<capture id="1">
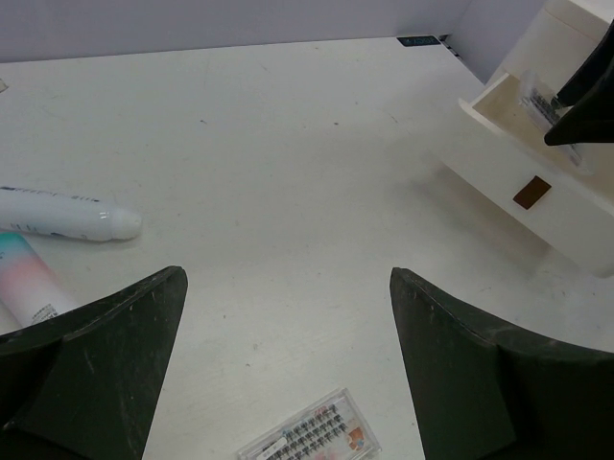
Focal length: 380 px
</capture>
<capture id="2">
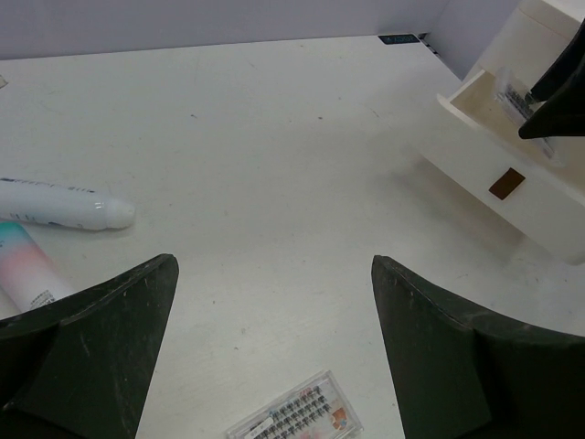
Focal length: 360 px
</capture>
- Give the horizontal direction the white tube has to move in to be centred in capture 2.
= right
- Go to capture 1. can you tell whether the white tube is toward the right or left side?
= left
